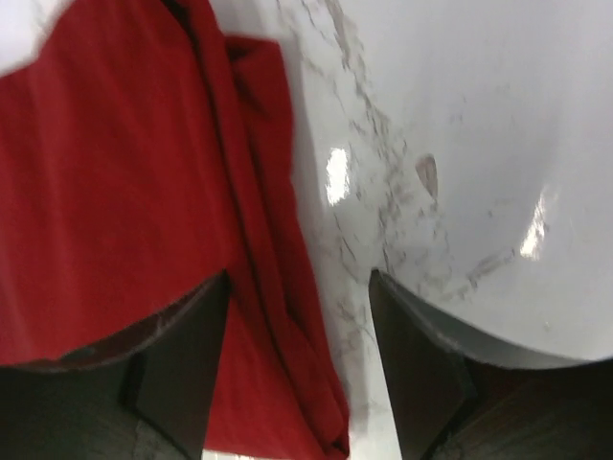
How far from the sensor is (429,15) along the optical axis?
0.119 metres

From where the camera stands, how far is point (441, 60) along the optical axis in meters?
0.121

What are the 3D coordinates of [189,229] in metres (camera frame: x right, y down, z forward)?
(-0.049, -0.001, 0.159)

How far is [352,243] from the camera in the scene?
152 mm

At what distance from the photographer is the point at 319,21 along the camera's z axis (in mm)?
134

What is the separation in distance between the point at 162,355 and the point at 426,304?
71 mm

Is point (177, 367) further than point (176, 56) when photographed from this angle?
No

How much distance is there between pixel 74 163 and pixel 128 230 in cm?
4.2

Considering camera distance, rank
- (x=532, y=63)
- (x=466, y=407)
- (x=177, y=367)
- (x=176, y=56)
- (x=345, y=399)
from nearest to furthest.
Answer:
(x=466, y=407) → (x=177, y=367) → (x=532, y=63) → (x=176, y=56) → (x=345, y=399)

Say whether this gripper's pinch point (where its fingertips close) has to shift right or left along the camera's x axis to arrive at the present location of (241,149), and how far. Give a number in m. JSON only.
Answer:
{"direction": "left", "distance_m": 0.021}

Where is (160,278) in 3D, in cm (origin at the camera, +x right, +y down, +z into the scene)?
(-6.7, 2.2, 17.3)

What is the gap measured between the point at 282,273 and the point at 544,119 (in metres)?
0.103

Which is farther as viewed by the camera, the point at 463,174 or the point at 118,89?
the point at 118,89

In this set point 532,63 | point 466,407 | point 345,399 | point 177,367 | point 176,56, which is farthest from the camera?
point 345,399

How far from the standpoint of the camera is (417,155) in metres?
0.132

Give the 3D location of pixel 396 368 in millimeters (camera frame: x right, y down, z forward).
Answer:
(28, 43, 116)

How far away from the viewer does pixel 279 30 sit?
0.141 m

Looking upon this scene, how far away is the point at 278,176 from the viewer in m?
0.146

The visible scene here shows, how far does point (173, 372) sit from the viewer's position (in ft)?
0.291

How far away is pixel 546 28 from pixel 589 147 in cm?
3.7

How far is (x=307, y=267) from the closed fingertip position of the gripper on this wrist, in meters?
0.008

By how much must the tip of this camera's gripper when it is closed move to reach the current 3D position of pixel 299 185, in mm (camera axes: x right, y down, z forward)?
(0, -39, 6)

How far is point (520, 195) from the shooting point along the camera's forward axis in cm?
12.2

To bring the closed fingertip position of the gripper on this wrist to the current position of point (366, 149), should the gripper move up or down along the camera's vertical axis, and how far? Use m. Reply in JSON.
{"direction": "up", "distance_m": 0.051}

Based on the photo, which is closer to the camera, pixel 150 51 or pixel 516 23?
pixel 516 23

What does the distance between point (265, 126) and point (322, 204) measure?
0.124 feet

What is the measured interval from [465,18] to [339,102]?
1.87 inches
